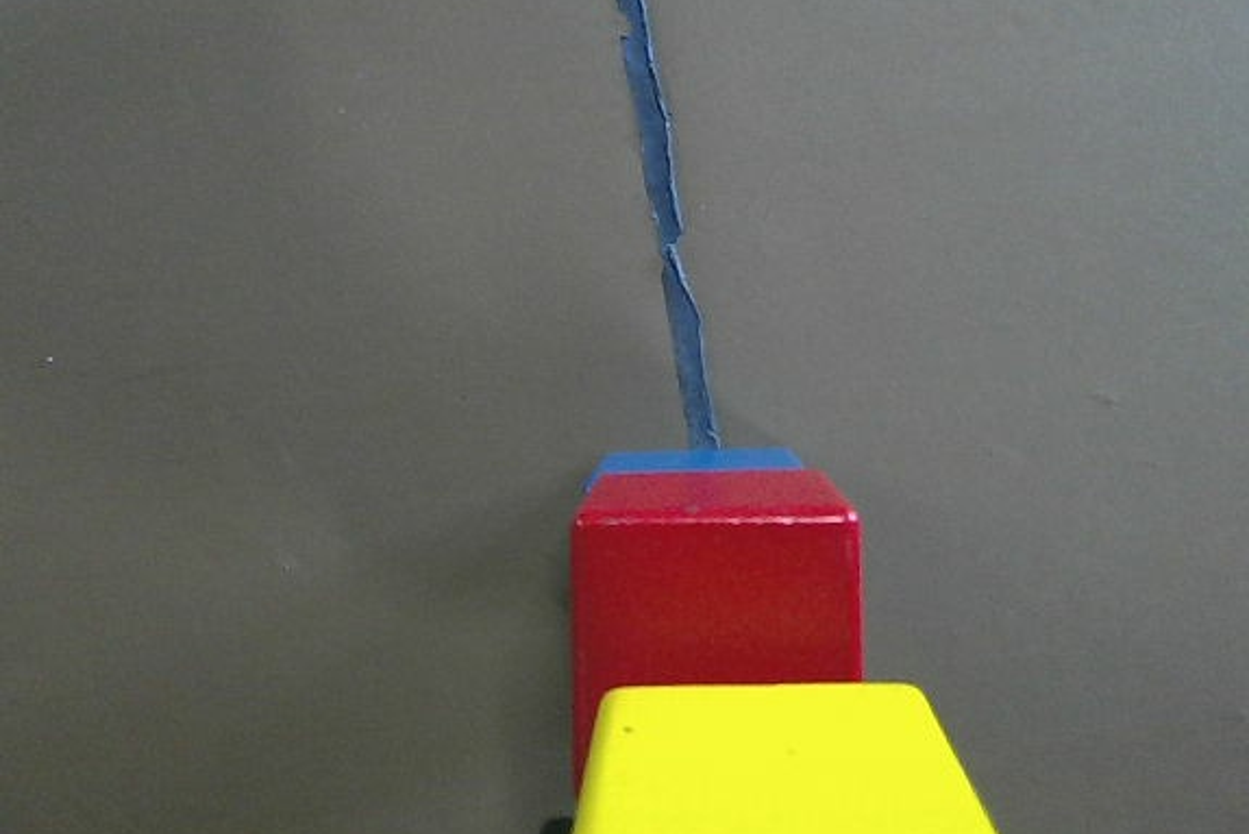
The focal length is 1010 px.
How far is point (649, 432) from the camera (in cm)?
26.9
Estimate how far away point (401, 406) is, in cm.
26.8
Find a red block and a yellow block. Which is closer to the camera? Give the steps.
Red block: pixel (714, 582), depth: about 17.0 cm
Yellow block: pixel (771, 771), depth: about 13.4 cm
Depths: 13.4 < 17.0
Closer to the camera: yellow block
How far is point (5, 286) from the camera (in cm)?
26.7
